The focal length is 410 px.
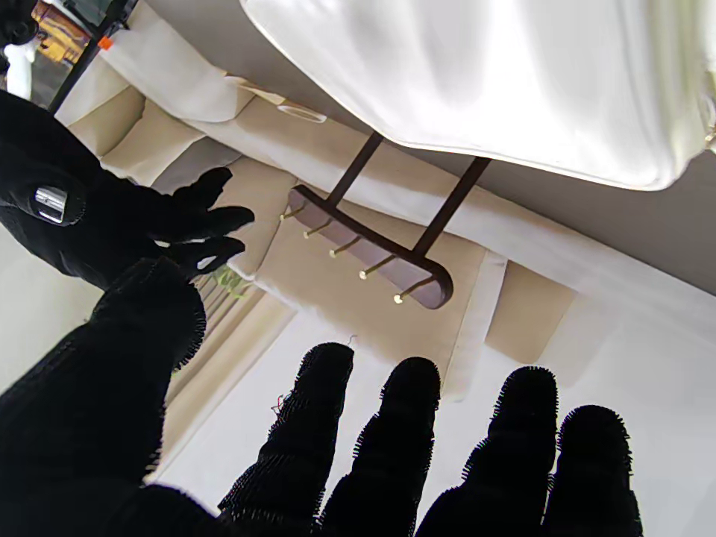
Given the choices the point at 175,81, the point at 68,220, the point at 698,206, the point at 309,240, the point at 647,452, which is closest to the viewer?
the point at 68,220

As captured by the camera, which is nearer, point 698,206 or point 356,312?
point 698,206

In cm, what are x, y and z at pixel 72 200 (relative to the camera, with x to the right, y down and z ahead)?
(-15.8, -3.8, 22.3)

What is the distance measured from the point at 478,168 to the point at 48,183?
35.3 centimetres

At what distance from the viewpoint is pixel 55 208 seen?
0.218m

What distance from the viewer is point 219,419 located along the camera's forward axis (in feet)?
2.072

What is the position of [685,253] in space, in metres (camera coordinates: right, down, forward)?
(0.341, -0.015, 0.429)

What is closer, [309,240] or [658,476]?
[658,476]

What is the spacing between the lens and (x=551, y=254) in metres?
0.535

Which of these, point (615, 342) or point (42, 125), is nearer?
point (42, 125)

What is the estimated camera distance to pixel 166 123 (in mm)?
828

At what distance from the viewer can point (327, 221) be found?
1.544ft

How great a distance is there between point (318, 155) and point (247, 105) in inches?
7.67

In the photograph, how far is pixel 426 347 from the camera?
534mm

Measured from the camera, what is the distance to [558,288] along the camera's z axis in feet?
1.691

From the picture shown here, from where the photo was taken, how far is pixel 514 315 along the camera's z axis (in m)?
0.522

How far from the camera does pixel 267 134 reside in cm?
73.6

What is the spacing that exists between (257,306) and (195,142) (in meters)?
0.368

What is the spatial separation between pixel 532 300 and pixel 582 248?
0.094 meters

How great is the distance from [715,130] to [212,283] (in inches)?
26.65

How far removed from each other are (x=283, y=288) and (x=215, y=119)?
384 millimetres

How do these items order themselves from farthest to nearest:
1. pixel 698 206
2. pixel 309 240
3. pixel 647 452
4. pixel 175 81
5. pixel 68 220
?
pixel 175 81 → pixel 309 240 → pixel 647 452 → pixel 698 206 → pixel 68 220

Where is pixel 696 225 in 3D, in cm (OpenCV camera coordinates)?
(30.4, -3.8, 37.1)
